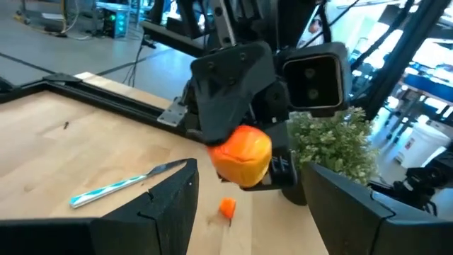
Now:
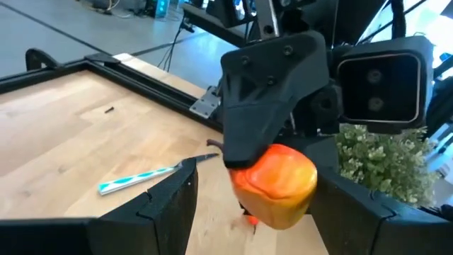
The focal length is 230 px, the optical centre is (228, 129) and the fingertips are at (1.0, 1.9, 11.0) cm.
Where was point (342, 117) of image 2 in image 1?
[290, 106]
